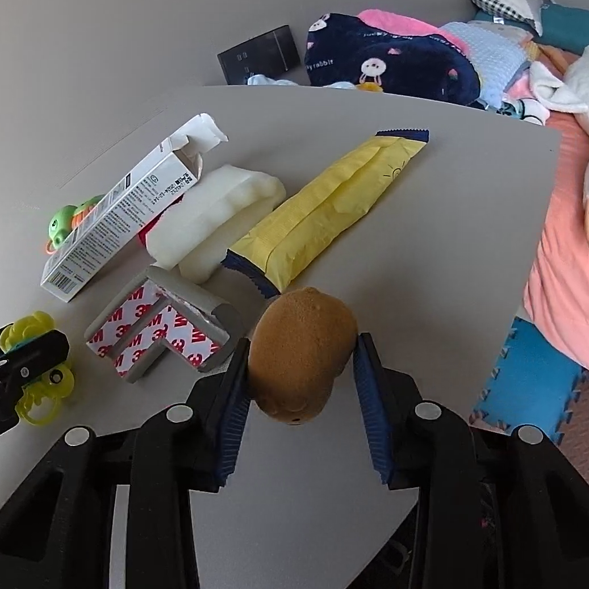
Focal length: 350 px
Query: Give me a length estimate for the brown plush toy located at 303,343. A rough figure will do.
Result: roughly 4cm
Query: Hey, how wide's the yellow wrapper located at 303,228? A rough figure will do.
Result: roughly 3cm
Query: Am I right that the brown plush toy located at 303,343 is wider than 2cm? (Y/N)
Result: Y
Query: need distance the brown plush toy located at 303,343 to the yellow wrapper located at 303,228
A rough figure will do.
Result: roughly 8cm
